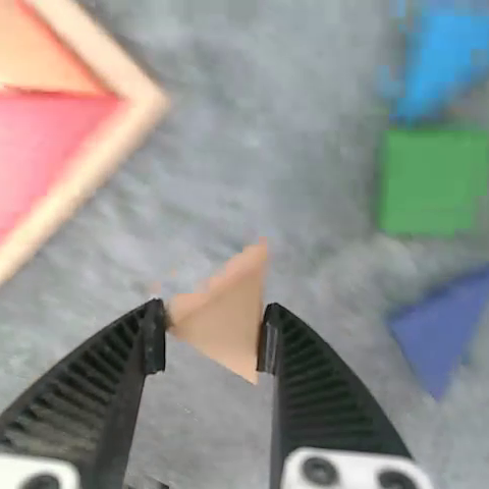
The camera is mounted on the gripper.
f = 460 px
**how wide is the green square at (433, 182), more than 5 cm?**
No

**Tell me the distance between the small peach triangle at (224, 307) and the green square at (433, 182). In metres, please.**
0.091 m

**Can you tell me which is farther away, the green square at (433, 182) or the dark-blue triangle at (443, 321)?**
The dark-blue triangle

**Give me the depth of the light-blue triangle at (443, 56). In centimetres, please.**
14.8 cm

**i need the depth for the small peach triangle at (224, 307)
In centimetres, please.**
13.1 cm

